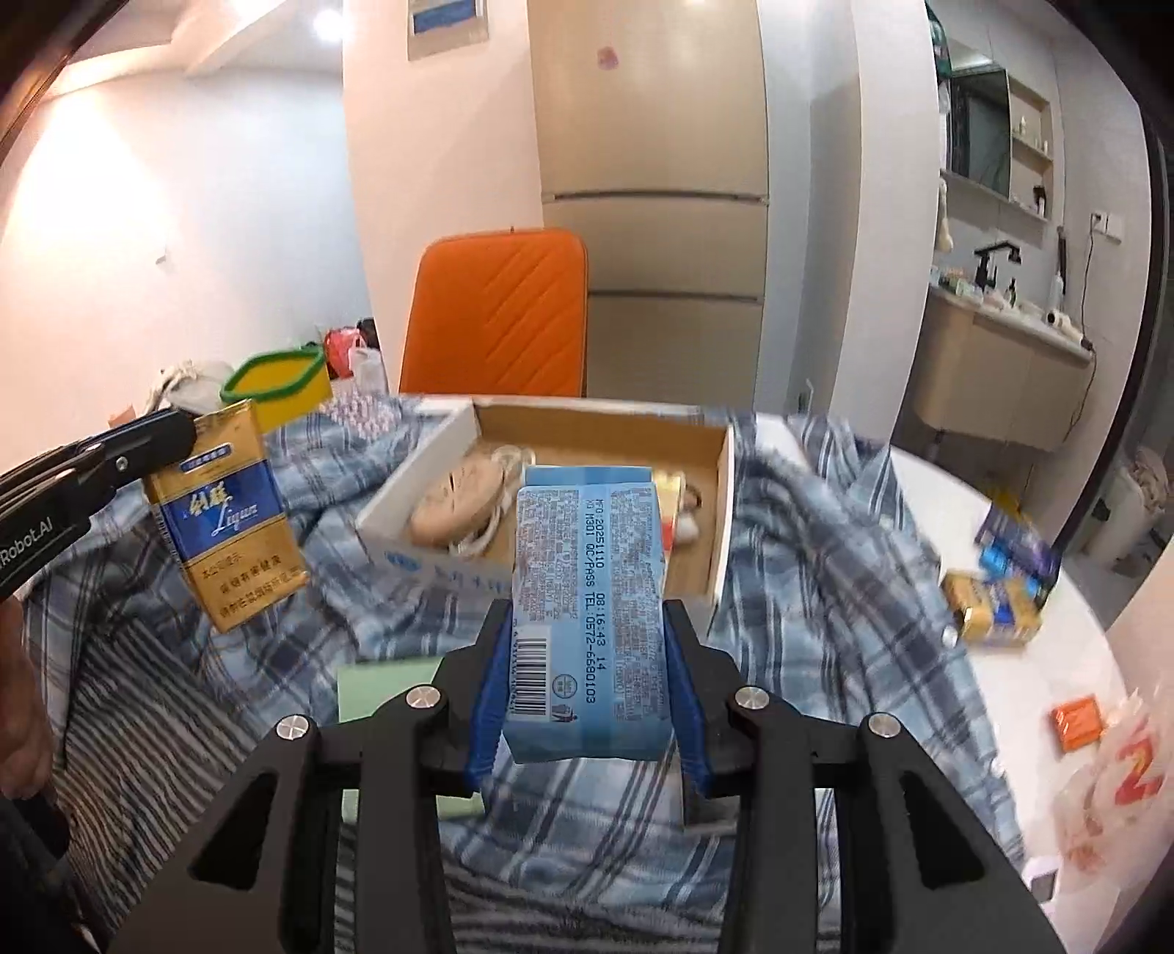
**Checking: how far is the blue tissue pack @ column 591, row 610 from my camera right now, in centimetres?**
Looks like 10.8 centimetres.

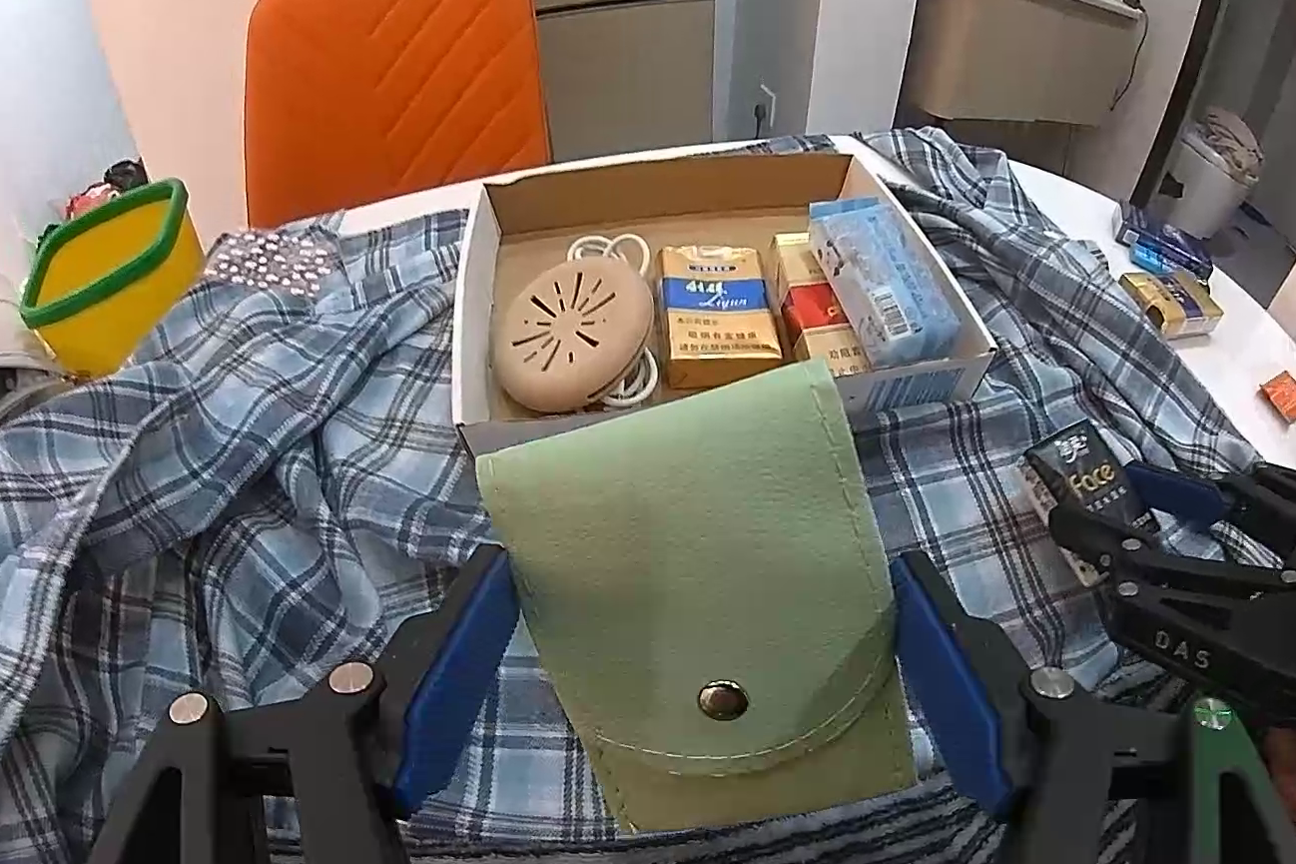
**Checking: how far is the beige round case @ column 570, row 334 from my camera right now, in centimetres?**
Looks like 27.3 centimetres.

